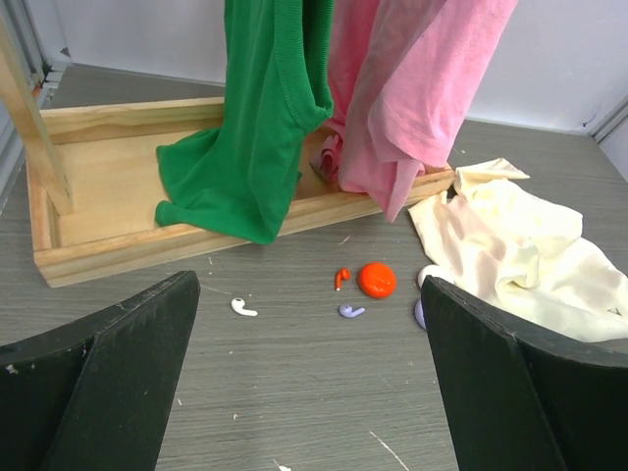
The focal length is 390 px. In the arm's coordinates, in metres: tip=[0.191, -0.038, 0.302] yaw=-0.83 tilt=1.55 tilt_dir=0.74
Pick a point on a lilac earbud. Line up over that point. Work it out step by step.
Lilac earbud: pixel (345, 311)
Spot straight below the gripper: (243, 432)
Gap right in the picture ≈ 0.108 m
Gap up in the picture ≈ 0.139 m
Picture right, in the arm's axes = (cos(yaw), sin(yaw)) = (cos(-0.83), sin(-0.83)) = (0.675, -0.738)
Picture up, in the arm's axes = (-sin(yaw), cos(yaw)) = (0.738, 0.675)
Move = gap right · picture right + gap up · picture up = 0.108 · (0.675, -0.738) + 0.139 · (0.738, 0.675) = (0.175, 0.014) m
Goal = tip + move = (0.191, -0.038) + (0.175, 0.014) = (0.366, -0.024) m
Length of the move = √(0.175² + 0.014²) = 0.176 m
Already lined up (within 0.02 m)? 0.176 ≥ 0.02, so no
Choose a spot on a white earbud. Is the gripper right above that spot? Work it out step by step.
White earbud: pixel (238, 303)
Spot straight below the gripper: (243, 432)
Gap right in the picture ≈ -0.022 m
Gap up in the picture ≈ 0.134 m
Picture right, in the arm's axes = (cos(yaw), sin(yaw)) = (cos(-0.83), sin(-0.83)) = (0.675, -0.738)
Picture up, in the arm's axes = (-sin(yaw), cos(yaw)) = (0.738, 0.675)
Move = gap right · picture right + gap up · picture up = -0.022 · (0.675, -0.738) + 0.134 · (0.738, 0.675) = (0.084, 0.107) m
Goal = tip + move = (0.191, -0.038) + (0.084, 0.107) = (0.275, 0.069) m
Length of the move = √(0.084² + 0.107²) = 0.136 m
Lined up (within 0.02 m)? 0.136 ≥ 0.02, so no
